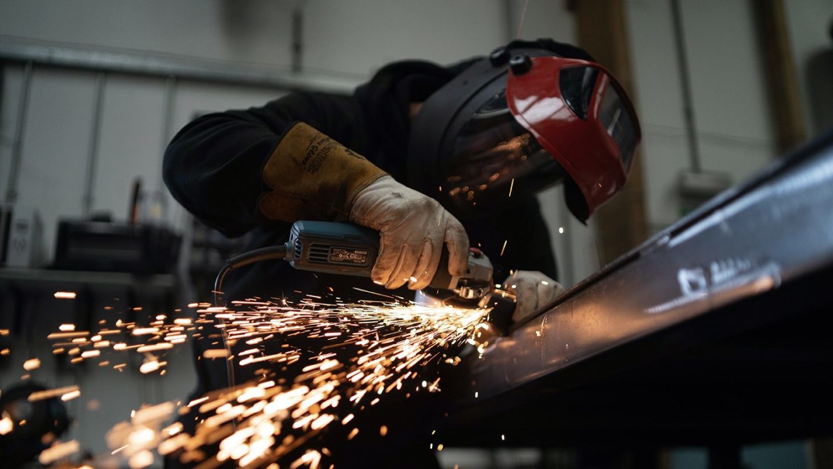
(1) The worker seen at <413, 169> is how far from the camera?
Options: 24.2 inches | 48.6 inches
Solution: 48.6 inches
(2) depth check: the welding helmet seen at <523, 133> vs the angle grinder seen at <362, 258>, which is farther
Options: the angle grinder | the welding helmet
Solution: the welding helmet
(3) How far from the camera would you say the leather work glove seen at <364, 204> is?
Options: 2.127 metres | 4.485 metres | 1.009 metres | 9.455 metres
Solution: 1.009 metres
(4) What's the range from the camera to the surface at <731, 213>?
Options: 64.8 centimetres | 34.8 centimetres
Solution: 64.8 centimetres
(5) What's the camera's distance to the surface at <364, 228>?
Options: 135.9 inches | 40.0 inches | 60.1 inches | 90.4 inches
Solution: 40.0 inches
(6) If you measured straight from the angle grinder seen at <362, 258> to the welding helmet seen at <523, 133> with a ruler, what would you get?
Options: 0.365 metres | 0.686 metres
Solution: 0.365 metres
